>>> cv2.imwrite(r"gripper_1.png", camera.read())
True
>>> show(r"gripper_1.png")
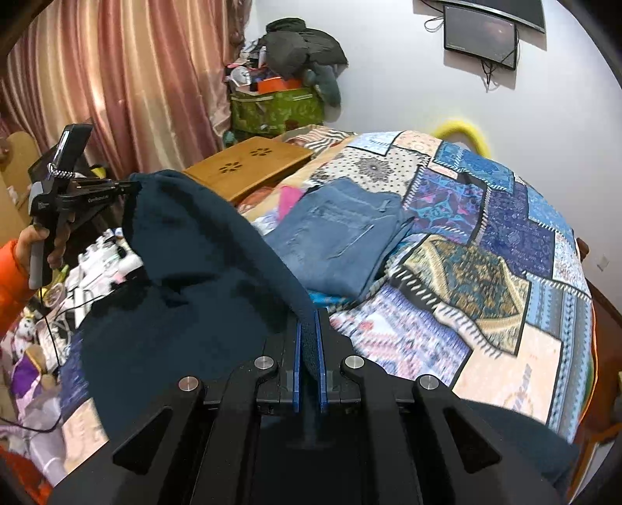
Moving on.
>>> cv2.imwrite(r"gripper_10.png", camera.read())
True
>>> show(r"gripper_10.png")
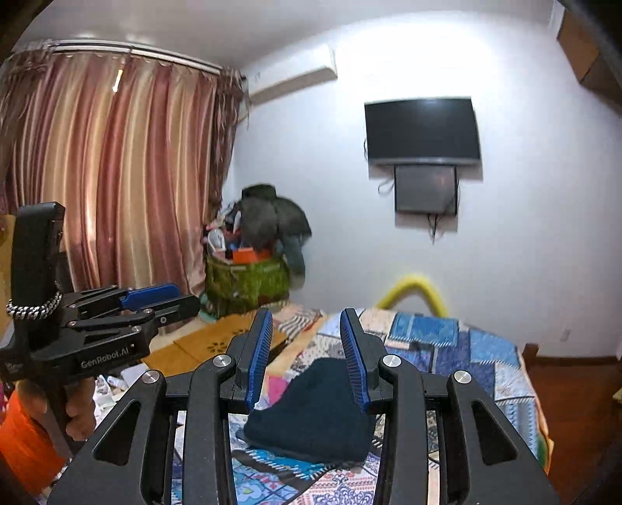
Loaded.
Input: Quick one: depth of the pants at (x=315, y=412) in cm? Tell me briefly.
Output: I'd say 41.1 centimeters.
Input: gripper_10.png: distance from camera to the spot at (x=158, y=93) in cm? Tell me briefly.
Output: It's about 132.6 centimeters away.
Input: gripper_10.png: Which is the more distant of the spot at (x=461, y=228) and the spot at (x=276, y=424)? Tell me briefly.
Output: The more distant is the spot at (x=461, y=228).
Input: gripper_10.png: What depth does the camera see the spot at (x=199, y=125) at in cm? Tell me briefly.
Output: I'd estimate 176.1 centimeters.
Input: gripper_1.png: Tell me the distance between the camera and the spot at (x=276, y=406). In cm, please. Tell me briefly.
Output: Roughly 6.0 centimeters.
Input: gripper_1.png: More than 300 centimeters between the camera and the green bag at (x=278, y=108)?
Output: no
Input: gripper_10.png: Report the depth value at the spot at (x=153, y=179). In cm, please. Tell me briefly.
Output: Somewhere near 145.9 centimeters.
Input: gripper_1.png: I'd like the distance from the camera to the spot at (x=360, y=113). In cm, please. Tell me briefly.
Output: Approximately 141.2 centimeters.
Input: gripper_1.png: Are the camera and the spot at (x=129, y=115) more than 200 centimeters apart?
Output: no
